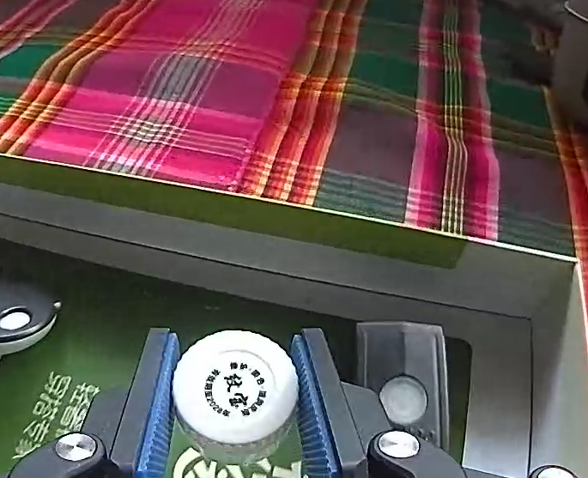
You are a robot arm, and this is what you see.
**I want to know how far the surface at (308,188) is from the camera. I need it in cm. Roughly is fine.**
21

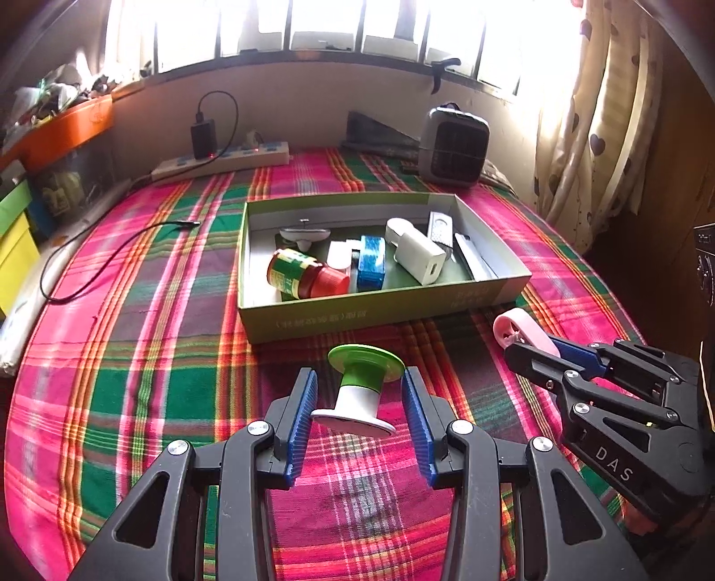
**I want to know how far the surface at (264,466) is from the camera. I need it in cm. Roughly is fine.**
7

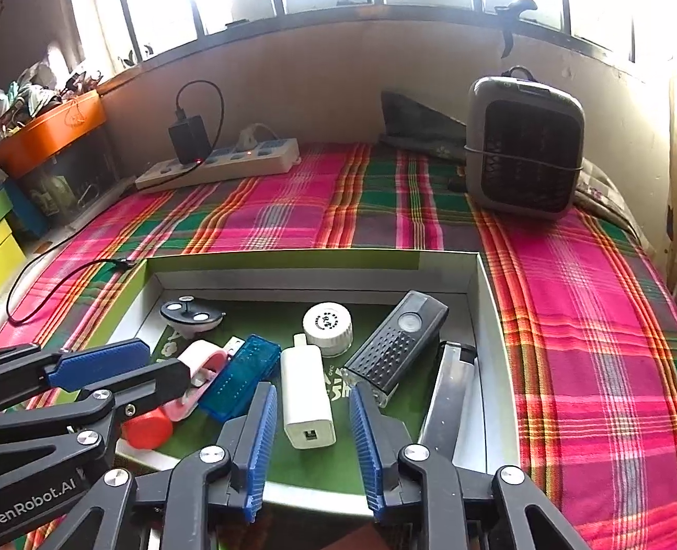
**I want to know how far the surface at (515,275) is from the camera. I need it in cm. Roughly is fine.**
22

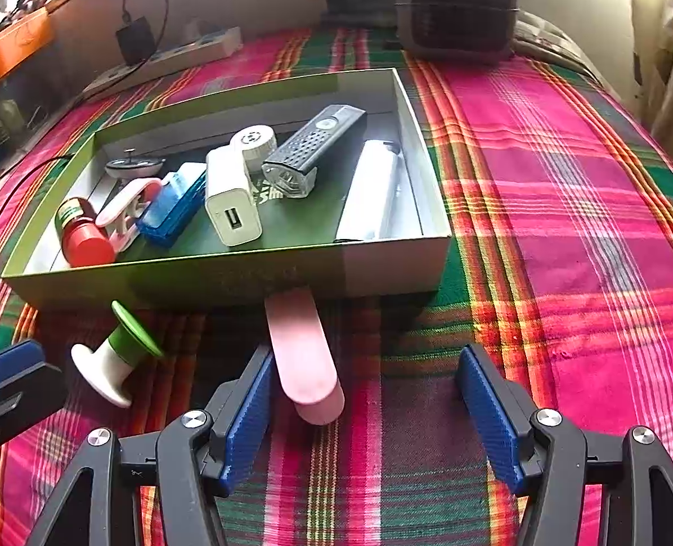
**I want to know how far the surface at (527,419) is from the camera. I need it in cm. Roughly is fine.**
7

